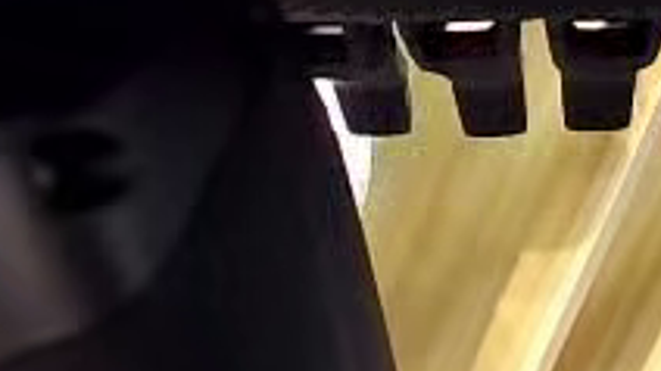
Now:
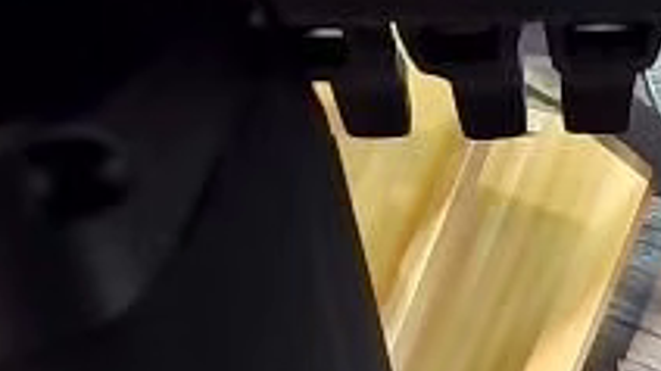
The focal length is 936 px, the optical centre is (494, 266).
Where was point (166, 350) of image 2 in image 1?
on the gripper
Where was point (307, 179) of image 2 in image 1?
on the gripper
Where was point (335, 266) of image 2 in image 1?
on the gripper
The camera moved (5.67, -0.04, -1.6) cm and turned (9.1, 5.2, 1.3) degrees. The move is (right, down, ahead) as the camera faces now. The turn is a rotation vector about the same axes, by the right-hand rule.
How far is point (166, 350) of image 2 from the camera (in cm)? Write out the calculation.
In image 1: it moves with the camera, so can't triangulate
Estimated depth ≈ 4.9 cm
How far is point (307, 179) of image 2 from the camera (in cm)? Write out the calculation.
In image 1: it moves with the camera, so can't triangulate
Estimated depth ≈ 6.1 cm
